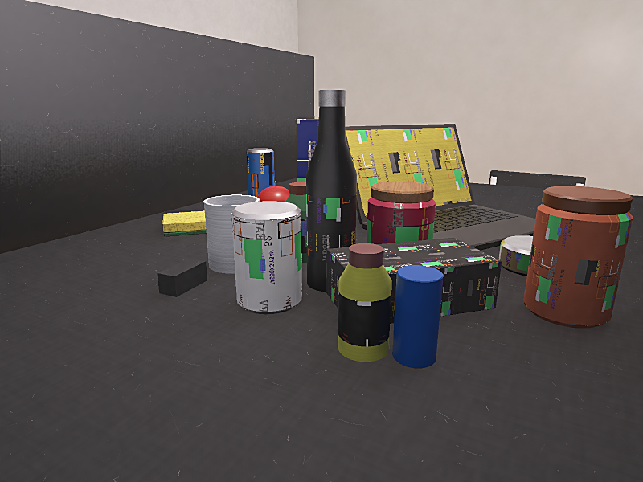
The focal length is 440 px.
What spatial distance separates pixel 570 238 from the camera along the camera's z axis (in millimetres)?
416

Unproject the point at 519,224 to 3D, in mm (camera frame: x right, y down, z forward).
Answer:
(355, -30, 782)

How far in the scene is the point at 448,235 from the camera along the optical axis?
2.339 feet

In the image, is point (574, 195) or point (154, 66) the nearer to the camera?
point (574, 195)

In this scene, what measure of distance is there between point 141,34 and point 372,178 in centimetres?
53.8

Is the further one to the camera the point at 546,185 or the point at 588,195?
the point at 546,185

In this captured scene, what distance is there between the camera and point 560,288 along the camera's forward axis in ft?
1.416

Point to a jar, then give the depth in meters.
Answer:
(577,255), 0.416 meters

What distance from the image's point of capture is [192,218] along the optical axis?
2.522ft

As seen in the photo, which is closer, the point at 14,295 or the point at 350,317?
the point at 350,317

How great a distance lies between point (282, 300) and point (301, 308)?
2.9cm

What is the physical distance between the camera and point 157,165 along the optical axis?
3.084 feet

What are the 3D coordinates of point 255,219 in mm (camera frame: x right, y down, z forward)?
(-65, -21, 434)

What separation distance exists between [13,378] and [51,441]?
0.332 feet

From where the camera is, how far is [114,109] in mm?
834

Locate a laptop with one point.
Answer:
(435, 168)

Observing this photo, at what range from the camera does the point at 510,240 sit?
1.998 feet

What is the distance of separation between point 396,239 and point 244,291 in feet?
0.657

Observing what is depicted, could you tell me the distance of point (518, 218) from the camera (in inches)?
32.56

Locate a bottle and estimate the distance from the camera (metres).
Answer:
[364, 304], 0.366 metres
